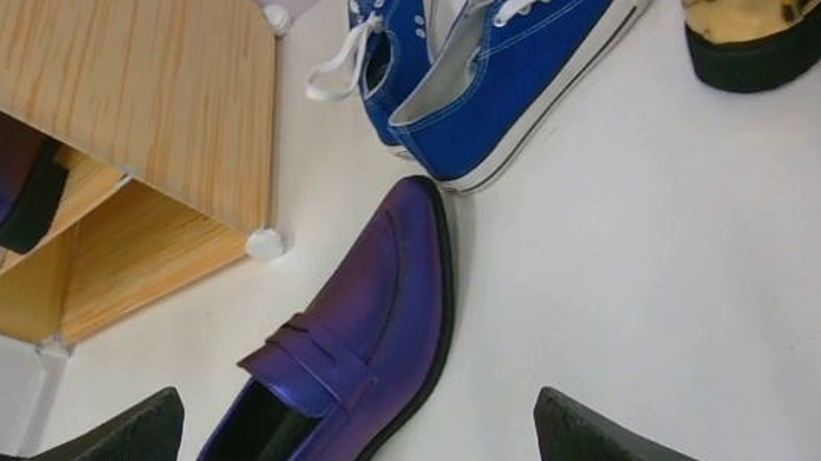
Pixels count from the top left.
Question: hmm, the blue sneaker seen at <548, 11>... left of my hand or right?
Answer: Should be right.

Question: Are the gripper fingertips closer than 40 centimetres to the purple shoe seen at <354, 364>?
Answer: Yes.

Question: For the next grasp on the shiny gold black-soled shoe seen at <767, 9>, shift left or shift right?
Answer: Right, as far as I can tell.

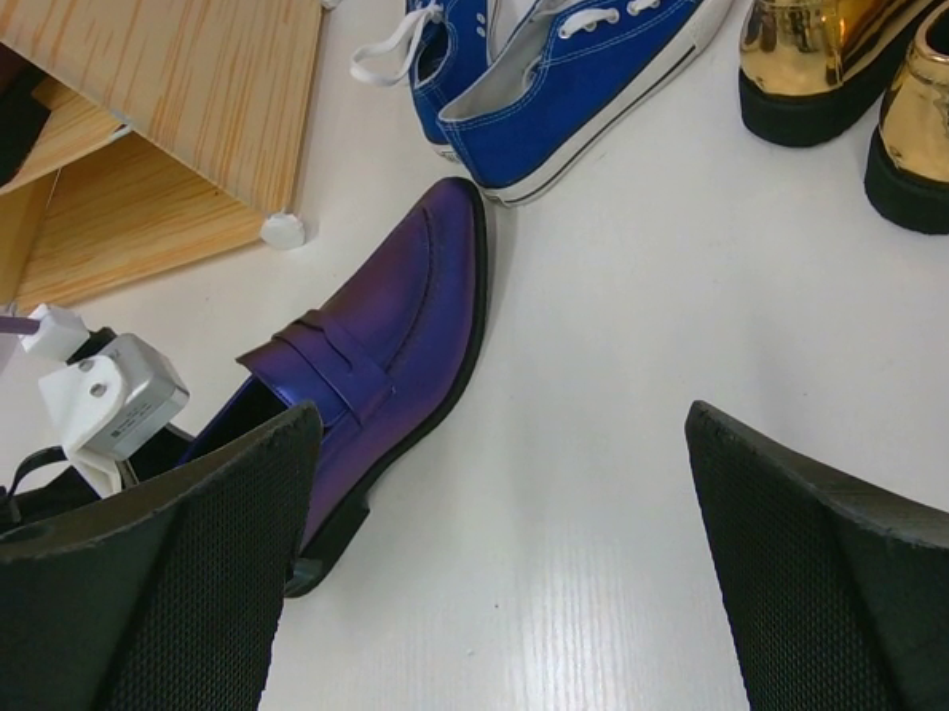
Question: hmm, the shiny gold black-soled shoe seen at <945, 157>... left of my hand or right?
Answer: Should be right.

Question: Are the gripper fingertips closer than 20 centimetres to the purple shoe seen at <385, 356>?
Answer: No.

Question: For the next grasp on the blue sneaker seen at <618, 26>, shift left or shift right?
Answer: Right, as far as I can tell.

